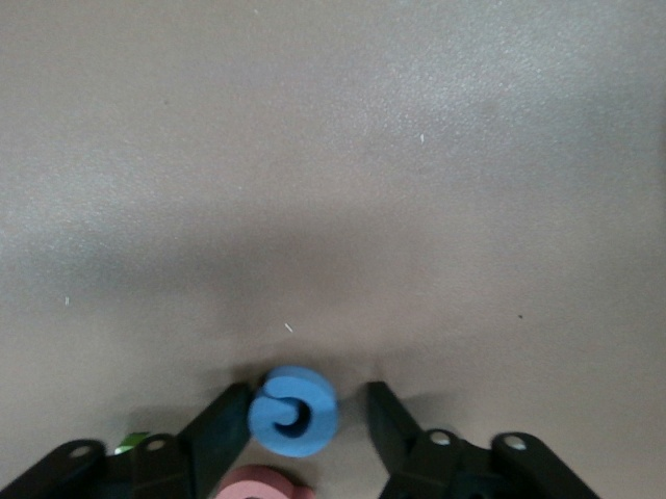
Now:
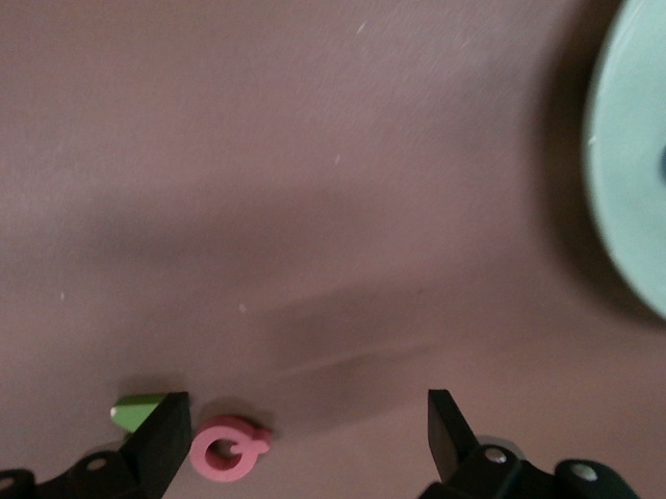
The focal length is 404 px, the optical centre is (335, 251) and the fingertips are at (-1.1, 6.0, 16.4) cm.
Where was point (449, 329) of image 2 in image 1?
[555, 367]
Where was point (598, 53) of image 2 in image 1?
out of view
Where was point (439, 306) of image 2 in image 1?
[545, 336]
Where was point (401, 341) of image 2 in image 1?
[491, 380]
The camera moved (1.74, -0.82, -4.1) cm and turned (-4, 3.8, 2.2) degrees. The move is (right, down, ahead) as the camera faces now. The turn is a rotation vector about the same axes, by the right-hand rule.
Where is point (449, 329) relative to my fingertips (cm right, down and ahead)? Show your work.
Same point in image 1: (555, 367)
Lens distortion: small
Corrected for the turn = (555, 367) rotated by (4, -3.8, -2.2) degrees = (522, 326)
Parallax in x = 522 - 449 = 73 px
Pixels from centre = 522 - 335 = 187 px
Depth = (focal length · move right - pixels from centre · move ahead) / parallax = (404 · 1.74 - 187 · (-4.1)) / 73 = (702.96 - (-766.7)) / 73 = 1469.66 / 73 = 20.1 cm
Right of the camera = (x - centre x) · depth / focal length = (449 - 335) · 20.1 / 404 = 5.7 cm
Down from the camera = (y - centre y) · depth / focal length = (329 - 251) · 20.1 / 404 = 3.9 cm
Offset = (right, down, depth) - fingertips = (5.7, 3.9, 20.1) - (-1.1, 6.0, 16.4) = (6.8, -2.1, 3.7) cm
Between the fingers? no
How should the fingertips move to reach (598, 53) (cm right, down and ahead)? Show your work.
Same point in image 1: out of view, so can't triangulate
Depth by eye ≈ 16.7 cm
Right of the camera ≈ 11.0 cm
Down from the camera ≈ -8.3 cm
Offset = (right, down, depth) - fingertips = (11.0, -8.3, 16.7) - (-1.1, 6.0, 16.4) = (12.1, -14.3, 0.3) cm
Between the fingers? no
